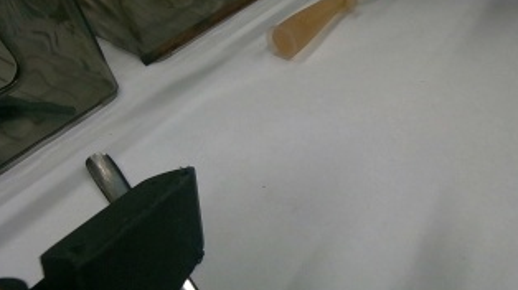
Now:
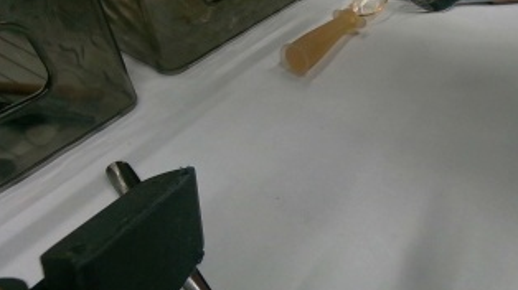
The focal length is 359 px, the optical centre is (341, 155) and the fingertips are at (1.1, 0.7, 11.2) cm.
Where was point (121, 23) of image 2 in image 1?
[97, 9]
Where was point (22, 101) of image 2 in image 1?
out of view
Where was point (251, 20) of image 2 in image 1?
[237, 2]
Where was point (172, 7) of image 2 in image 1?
out of view
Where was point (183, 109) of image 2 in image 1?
[168, 97]
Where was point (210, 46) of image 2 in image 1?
[194, 31]
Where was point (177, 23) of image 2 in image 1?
[158, 8]
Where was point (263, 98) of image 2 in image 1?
[249, 83]
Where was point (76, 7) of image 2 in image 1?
out of view
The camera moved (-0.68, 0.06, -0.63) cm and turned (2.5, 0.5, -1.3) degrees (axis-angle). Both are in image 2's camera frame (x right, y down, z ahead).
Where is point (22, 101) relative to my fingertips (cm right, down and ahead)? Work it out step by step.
Match in image 1: out of view, so can't triangulate
Depth by eye ≈ 14.3 cm
Right of the camera ≈ -12.9 cm
Down from the camera ≈ -2.2 cm
Offset = (right, down, depth) - fingertips = (-12.9, -2.2, 14.3) - (1.1, 0.7, 11.2) = (-14.0, -2.9, 3.1) cm
Would the fingertips close on that exact spot? no
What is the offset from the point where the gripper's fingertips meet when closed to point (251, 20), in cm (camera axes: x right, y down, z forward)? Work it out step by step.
Match in image 1: (237, 2)
Lens distortion: small
Corrected for the turn = (237, 2) rotated by (-2.5, -0.5, 1.3) degrees = (239, 18)
Shift in x = 239 - 251 = -12 px
Pixels from centre = 239 - 341 = -102 px
Depth = (focal length · move right - pixels from centre · move ahead) / shift = (359 · (-0.68) - (-102) · (-0.63)) / (-12) = (-244.12 - 64.26) / (-12) = -308.38 / (-12) = 25.7 cm
Right of the camera = (x - centre x) · depth / focal length = (251 - 341) · 25.7 / 359 = -6.4 cm
Down from the camera = (y - centre y) · depth / focal length = (20 - 155) · 25.7 / 359 = -9.7 cm
Offset = (right, down, depth) - fingertips = (-6.4, -9.7, 25.7) - (1.1, 0.7, 11.2) = (-7.5, -10.4, 14.5) cm
Would the fingertips close on that exact spot? no
